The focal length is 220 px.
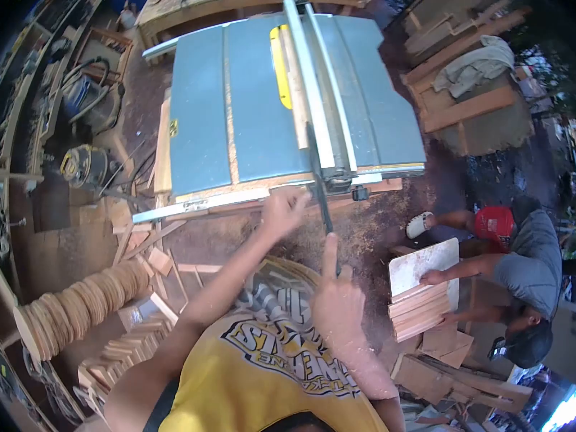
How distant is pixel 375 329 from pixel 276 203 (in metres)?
1.55

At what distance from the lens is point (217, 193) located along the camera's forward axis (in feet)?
1.68

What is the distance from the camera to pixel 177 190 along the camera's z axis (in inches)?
19.24

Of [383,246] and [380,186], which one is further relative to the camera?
[383,246]

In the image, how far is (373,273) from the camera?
55.42 inches

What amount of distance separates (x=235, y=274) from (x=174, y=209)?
24.9cm

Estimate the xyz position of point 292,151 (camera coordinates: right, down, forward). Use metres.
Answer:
(0.010, -0.150, 0.503)

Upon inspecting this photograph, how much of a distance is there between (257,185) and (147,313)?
1288 mm

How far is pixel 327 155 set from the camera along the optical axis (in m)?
0.43

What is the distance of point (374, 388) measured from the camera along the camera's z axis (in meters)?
0.28

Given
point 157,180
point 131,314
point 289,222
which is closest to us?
point 289,222

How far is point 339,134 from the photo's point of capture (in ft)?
1.65

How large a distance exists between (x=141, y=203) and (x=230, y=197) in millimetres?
1200

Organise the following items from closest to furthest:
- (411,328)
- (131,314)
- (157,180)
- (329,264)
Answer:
(329,264) < (157,180) < (411,328) < (131,314)

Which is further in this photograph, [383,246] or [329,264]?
[383,246]

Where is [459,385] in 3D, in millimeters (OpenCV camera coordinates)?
(1237, 1217, 867)

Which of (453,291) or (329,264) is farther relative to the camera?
(453,291)

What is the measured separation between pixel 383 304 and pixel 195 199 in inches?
57.86

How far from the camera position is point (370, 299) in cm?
144.6

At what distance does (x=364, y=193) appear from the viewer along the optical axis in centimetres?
55.4

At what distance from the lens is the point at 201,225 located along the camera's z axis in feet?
4.41

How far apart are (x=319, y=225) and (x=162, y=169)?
3.154 ft

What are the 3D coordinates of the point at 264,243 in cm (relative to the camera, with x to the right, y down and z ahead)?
(-4.4, 5.2, 41.7)
